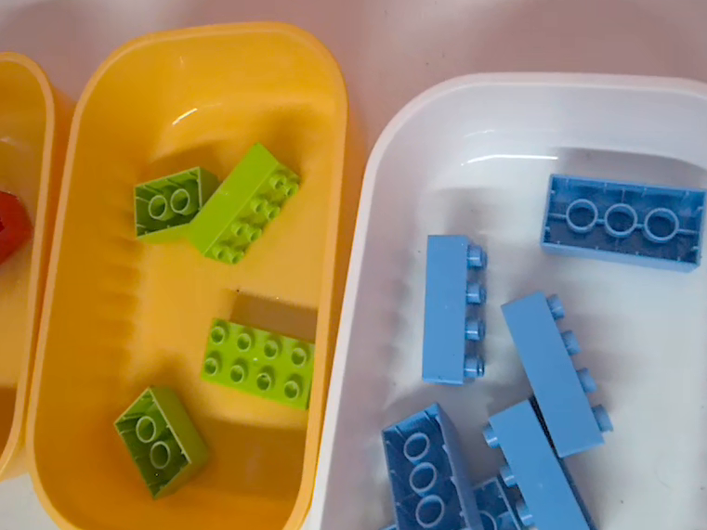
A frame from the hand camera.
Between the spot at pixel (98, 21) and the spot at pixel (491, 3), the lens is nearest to the spot at pixel (491, 3).
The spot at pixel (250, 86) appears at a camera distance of 36 centimetres.
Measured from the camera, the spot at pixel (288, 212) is 36 centimetres away.
